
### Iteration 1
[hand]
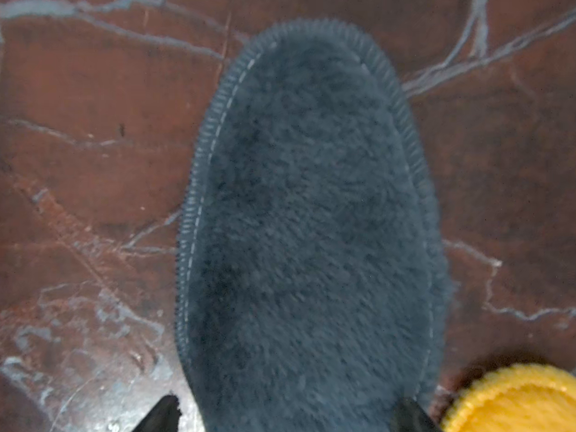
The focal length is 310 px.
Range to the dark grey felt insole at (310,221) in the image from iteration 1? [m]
0.094
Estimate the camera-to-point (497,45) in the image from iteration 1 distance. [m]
0.091

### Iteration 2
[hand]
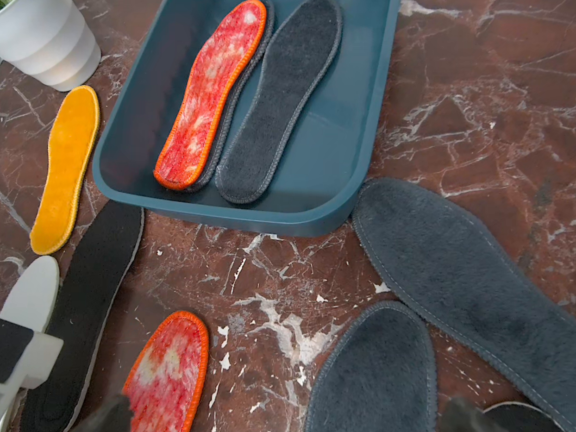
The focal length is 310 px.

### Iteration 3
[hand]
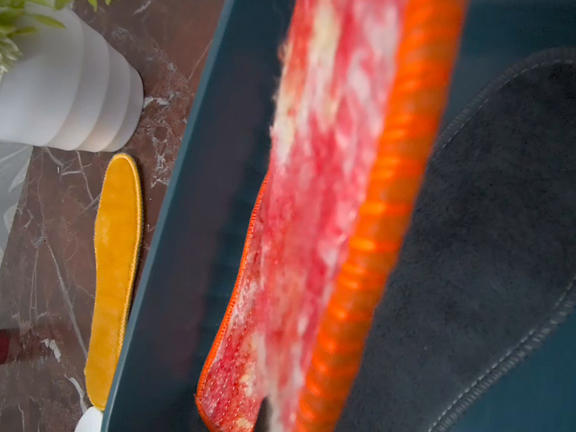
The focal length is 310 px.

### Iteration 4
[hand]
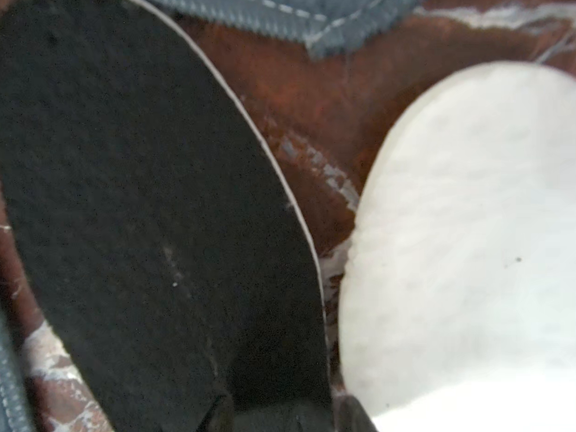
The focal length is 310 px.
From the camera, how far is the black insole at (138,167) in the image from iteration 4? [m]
0.079
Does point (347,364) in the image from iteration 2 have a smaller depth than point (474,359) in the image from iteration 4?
No.
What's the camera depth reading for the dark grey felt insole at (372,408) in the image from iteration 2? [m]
0.212
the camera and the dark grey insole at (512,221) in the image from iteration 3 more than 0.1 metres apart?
Yes.
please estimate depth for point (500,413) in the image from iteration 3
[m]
0.140
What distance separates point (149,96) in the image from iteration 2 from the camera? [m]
0.335
